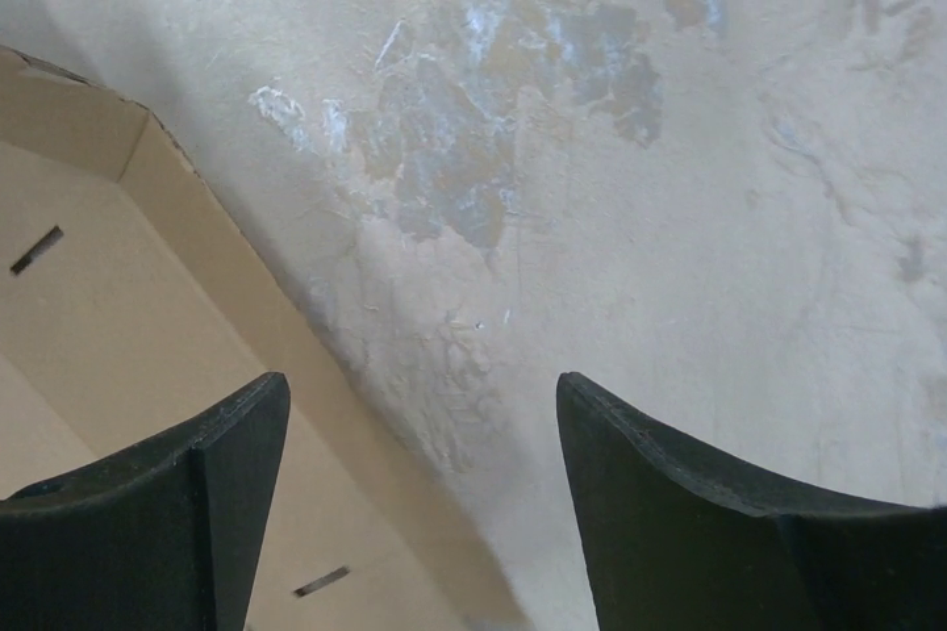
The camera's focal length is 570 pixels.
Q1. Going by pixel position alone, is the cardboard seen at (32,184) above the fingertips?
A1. Yes.

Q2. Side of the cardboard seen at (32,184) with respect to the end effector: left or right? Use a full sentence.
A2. The cardboard seen at (32,184) lies to the gripper's left.

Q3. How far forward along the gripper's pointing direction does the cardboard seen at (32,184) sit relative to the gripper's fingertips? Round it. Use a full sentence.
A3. Ignoring sideways offset, the cardboard seen at (32,184) is ahead of the fingertips along the tool axis by 10 centimetres.

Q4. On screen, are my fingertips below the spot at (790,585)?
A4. No.

